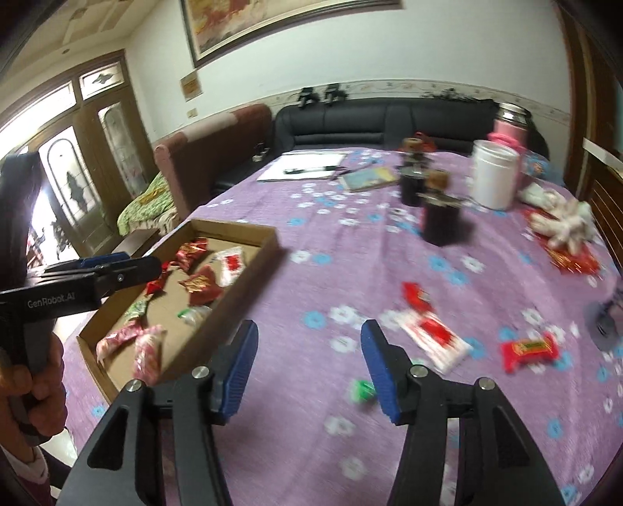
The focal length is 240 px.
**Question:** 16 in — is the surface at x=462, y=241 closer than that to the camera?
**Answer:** Yes.

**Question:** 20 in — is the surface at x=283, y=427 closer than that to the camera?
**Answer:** Yes.

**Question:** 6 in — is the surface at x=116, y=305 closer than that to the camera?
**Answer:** No.

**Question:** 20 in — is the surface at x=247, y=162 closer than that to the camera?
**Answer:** No.

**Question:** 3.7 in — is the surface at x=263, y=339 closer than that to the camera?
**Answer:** No.

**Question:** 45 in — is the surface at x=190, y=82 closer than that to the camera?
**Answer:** No.

